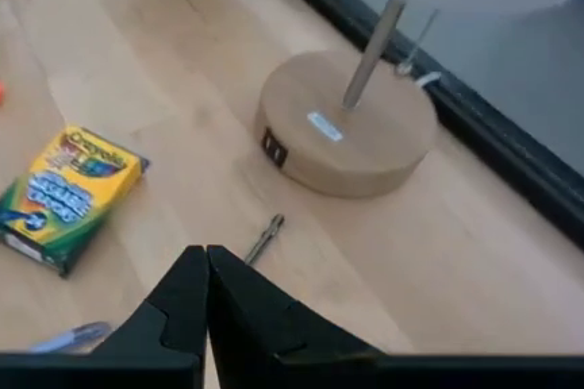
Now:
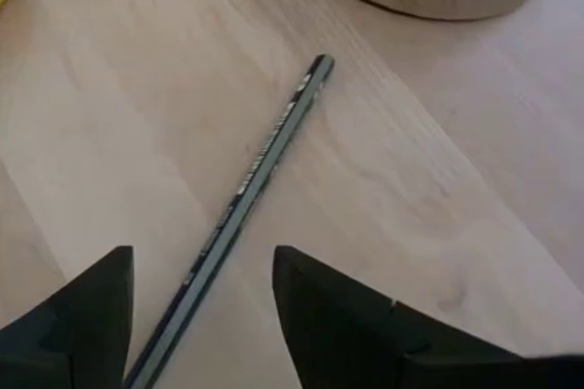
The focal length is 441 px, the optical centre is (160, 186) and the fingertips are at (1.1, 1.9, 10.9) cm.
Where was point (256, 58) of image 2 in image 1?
[246, 213]
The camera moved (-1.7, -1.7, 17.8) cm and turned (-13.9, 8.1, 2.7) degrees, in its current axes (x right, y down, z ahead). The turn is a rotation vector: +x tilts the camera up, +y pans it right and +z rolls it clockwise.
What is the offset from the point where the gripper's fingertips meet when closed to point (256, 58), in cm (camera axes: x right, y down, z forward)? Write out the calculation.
Match in image 1: (246, 213)
Lens distortion: small
Without the rotation = (246, 213) rotated by (13.9, -8.1, -2.7) degrees = (182, 103)
Disparity in x = 182 − 256 = -74 px
Pixels from centre = 182 − 160 = 22 px
Depth = (focal length × move right − pixels from centre × move ahead) / disparity = (441 × (-1.7) − 22 × 17.8) / (-74) = (-749.7 − 391.6) / (-74) = -1141.3 / (-74) = 15.4 cm
Right of the camera = (x − centre x) × depth / focal length = (256 − 160) × 15.4 / 441 = 3.4 cm
Down from the camera = (y − centre y) × depth / focal length = (58 − 186) × 15.4 / 441 = -4.5 cm
Offset = (right, down, depth) − fingertips = (3.4, -4.5, 15.4) − (1.1, 1.9, 10.9) = (2.3, -6.4, 4.5) cm
Between the fingers? no
